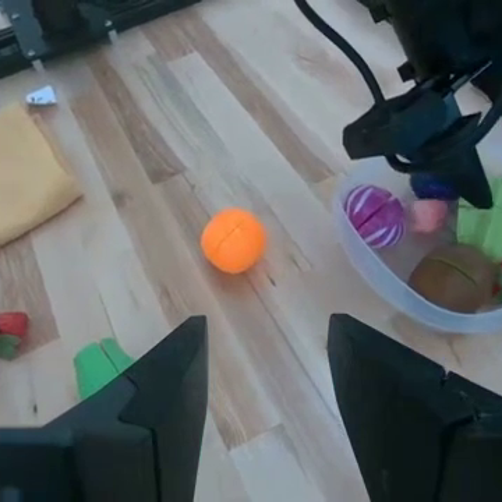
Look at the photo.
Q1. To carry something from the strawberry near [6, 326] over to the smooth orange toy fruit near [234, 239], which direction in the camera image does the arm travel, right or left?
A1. right

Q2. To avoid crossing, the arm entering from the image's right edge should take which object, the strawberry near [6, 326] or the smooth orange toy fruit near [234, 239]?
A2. the smooth orange toy fruit

